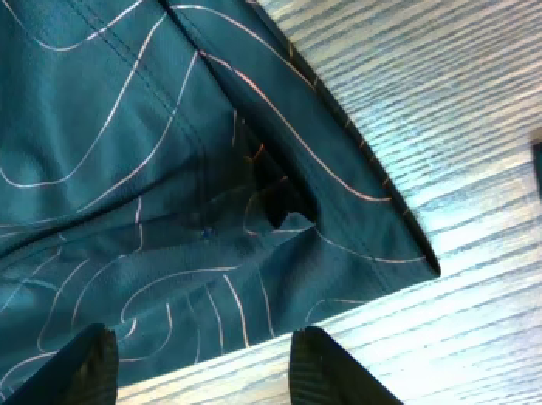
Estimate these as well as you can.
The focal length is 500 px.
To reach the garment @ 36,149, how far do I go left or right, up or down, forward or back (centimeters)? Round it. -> 6 to the left, 1 up, 8 forward
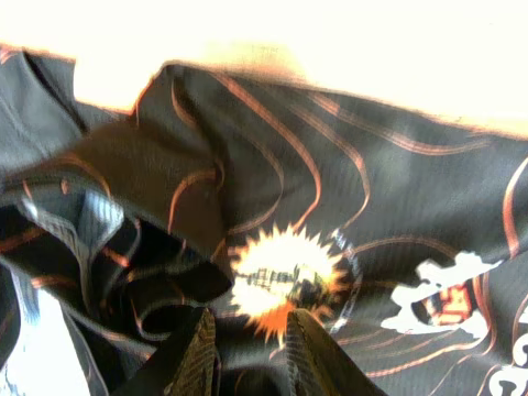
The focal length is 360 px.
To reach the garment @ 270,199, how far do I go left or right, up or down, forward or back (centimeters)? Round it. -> 1 to the right, 2 up, 4 forward
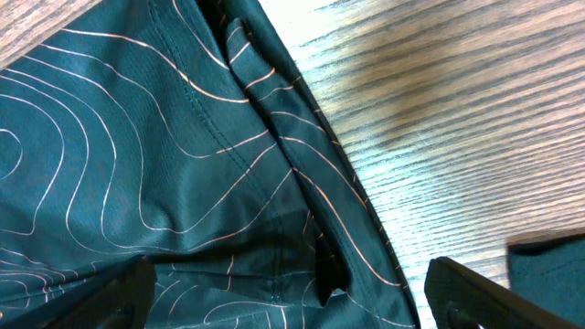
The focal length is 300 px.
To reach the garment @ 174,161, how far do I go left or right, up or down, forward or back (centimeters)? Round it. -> 6 to the left, 1 up, 6 forward
